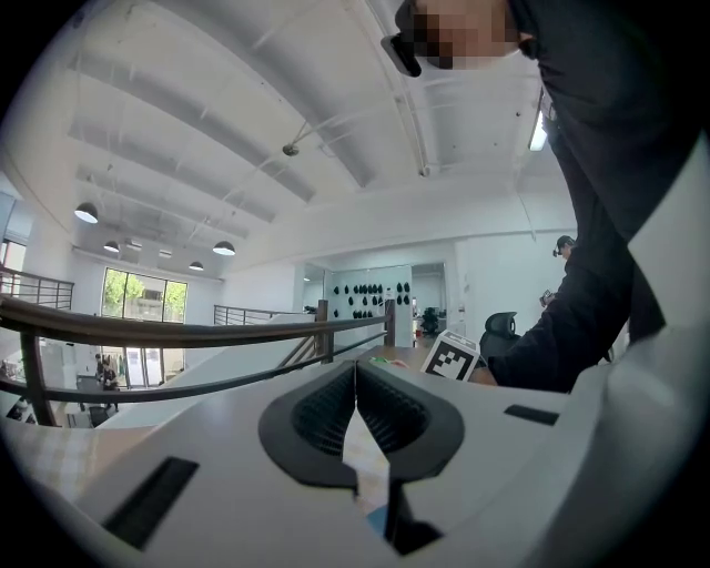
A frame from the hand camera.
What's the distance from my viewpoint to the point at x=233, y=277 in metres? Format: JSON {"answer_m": 5.56}
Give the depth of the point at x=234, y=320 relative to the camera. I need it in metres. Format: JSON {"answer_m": 5.09}
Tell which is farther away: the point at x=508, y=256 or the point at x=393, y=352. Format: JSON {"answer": "point at x=508, y=256"}
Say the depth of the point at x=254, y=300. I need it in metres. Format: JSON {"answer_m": 4.75}
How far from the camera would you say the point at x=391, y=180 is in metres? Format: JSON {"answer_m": 2.93}
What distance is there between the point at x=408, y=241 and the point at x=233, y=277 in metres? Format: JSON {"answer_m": 6.19}
